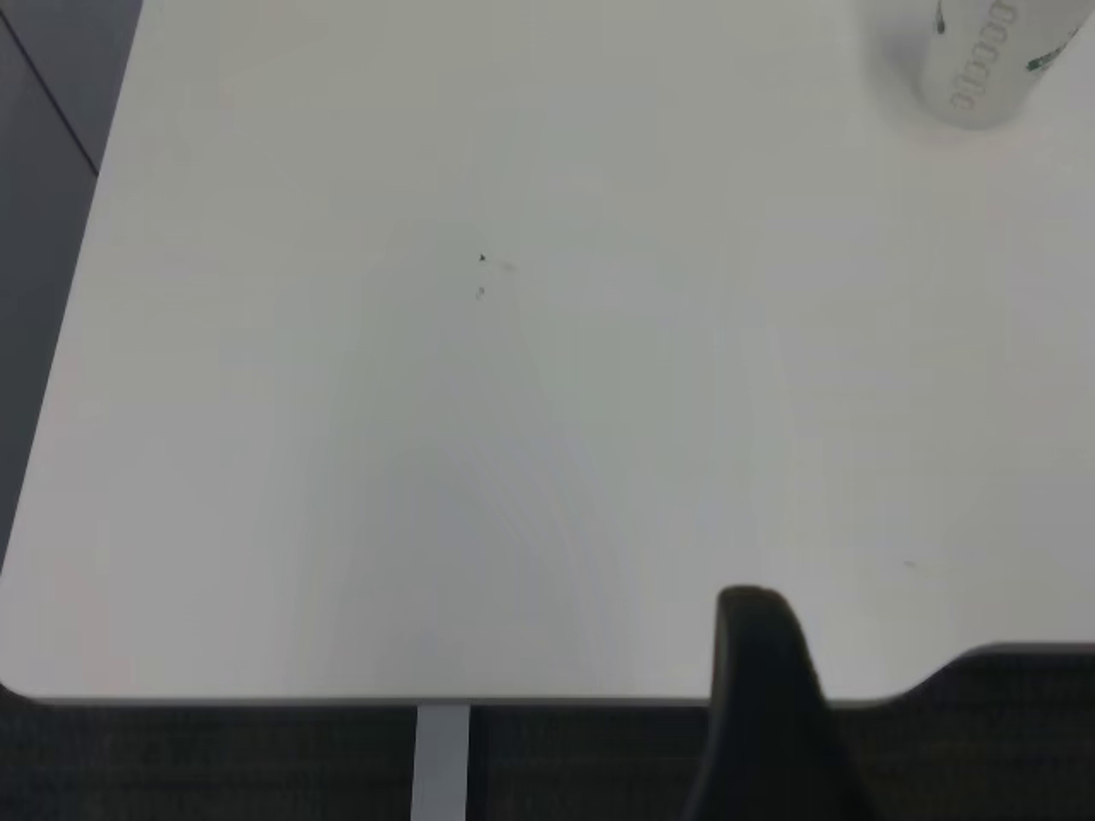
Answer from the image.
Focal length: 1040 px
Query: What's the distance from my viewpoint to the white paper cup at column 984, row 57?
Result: Approximately 55 cm.
